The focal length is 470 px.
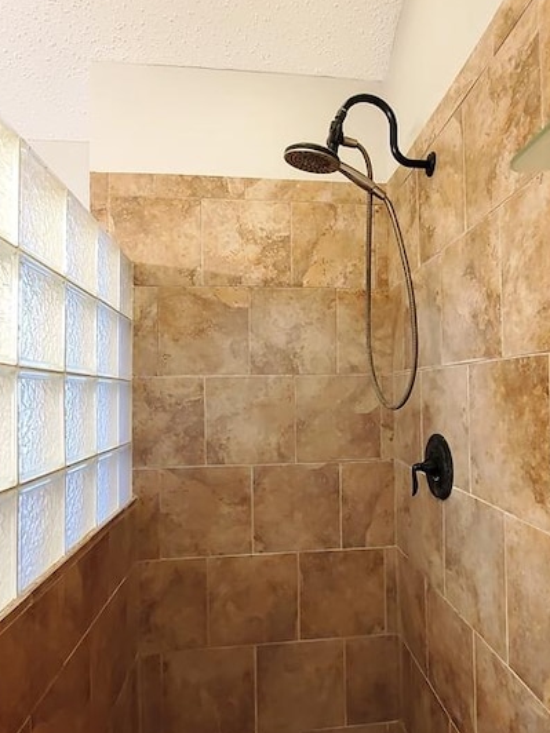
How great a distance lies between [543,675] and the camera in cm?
72

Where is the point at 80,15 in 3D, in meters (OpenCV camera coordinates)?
(-0.57, -1.05, 1.52)

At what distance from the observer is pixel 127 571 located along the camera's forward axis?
1407mm

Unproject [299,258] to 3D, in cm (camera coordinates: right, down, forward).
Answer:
(9, -36, 159)

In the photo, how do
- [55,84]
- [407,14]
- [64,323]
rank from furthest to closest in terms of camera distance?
1. [55,84]
2. [407,14]
3. [64,323]

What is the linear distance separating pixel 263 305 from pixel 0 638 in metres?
1.12

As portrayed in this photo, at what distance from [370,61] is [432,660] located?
188 cm

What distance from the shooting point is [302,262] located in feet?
5.23

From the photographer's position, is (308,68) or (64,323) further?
(308,68)

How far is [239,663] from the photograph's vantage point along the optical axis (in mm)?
1494

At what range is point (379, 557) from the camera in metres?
1.54

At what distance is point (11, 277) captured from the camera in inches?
32.6

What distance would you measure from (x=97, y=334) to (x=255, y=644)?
3.62 ft

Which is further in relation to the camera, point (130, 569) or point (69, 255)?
point (130, 569)

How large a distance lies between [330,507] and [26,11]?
179 cm

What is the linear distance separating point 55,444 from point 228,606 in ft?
2.86

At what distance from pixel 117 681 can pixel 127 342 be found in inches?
38.1

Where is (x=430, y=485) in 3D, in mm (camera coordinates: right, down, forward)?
(424, 324, 1205)

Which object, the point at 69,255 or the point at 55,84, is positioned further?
the point at 55,84

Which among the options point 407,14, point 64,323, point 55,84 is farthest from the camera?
point 55,84

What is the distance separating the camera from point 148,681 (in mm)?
1483

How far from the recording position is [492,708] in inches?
34.5

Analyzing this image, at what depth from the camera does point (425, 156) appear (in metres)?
1.28
